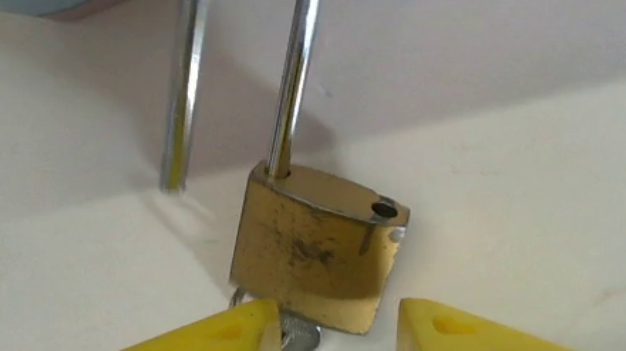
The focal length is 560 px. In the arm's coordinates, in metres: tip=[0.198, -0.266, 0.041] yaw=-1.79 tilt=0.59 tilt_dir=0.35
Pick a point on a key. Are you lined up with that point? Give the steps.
Key: at (296, 337)
Going straight down, the gripper lands at: (355, 308)
Gap right in the picture ~ -0.016 m
Gap up in the picture ~ -0.011 m
Picture right, in the arm's axes = (cos(yaw), sin(yaw)) = (cos(-1.79), sin(-1.79)) = (-0.217, -0.976)
Picture up, in the arm's axes = (-sin(yaw), cos(yaw)) = (0.976, -0.217)
Move = gap right * picture right + gap up * picture up = -0.016 * (-0.217, -0.976) + (-0.011) * (0.976, -0.217) = (-0.007, 0.018) m
New position = tip + move = (0.198, -0.266) + (-0.007, 0.018) = (0.191, -0.248) m
Distance to move = sqrt((-0.007)**2 + 0.018**2) = 0.019 m
Lined up (within 0.02 m)? 0.019 < 0.02, so yes
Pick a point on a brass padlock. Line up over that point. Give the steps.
Brass padlock: at (320, 256)
Going straight down, the gripper lands at: (355, 308)
Gap right in the picture ~ -0.005 m
Gap up in the picture ~ 0.009 m
Picture right, in the arm's axes = (cos(yaw), sin(yaw)) = (cos(-1.79), sin(-1.79)) = (-0.217, -0.976)
Picture up, in the arm's axes = (-sin(yaw), cos(yaw)) = (0.976, -0.217)
Move = gap right * picture right + gap up * picture up = -0.005 * (-0.217, -0.976) + 0.009 * (0.976, -0.217) = (0.010, 0.003) m
New position = tip + move = (0.198, -0.266) + (0.010, 0.003) = (0.208, -0.263) m
Distance to move = sqrt(0.010**2 + 0.003**2) = 0.010 m
Already lined up (within 0.02 m)? 0.010 < 0.02, so yes
